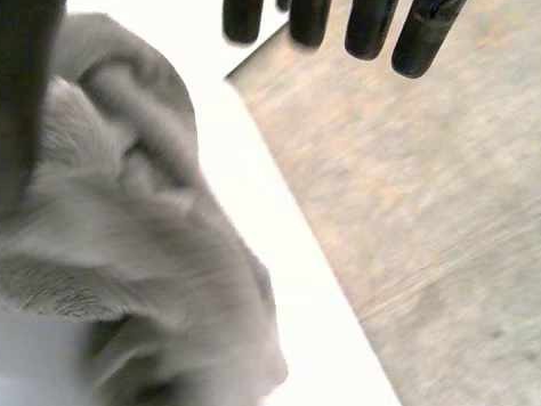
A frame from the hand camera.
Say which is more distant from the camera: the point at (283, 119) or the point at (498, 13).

the point at (283, 119)

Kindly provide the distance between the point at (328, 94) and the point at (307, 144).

3.9 inches

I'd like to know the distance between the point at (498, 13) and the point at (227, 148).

18.1 inches

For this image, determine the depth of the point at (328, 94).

32.1 inches

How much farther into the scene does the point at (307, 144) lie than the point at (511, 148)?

7.2 inches

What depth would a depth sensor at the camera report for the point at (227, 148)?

27.3 inches

